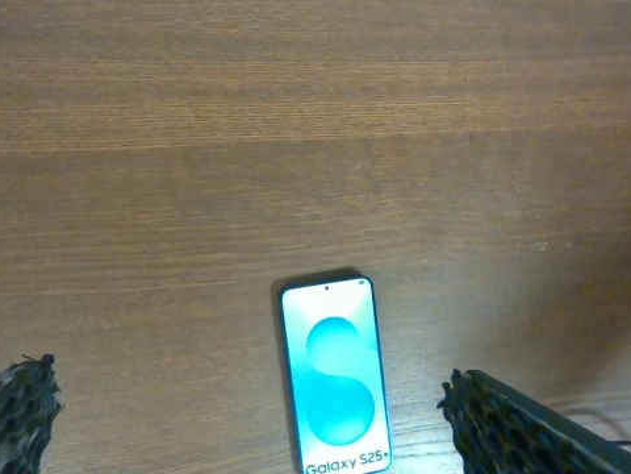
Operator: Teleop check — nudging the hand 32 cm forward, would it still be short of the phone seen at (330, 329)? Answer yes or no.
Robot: no
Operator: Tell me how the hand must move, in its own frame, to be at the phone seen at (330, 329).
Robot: right by 6 cm; down by 14 cm; forward by 19 cm
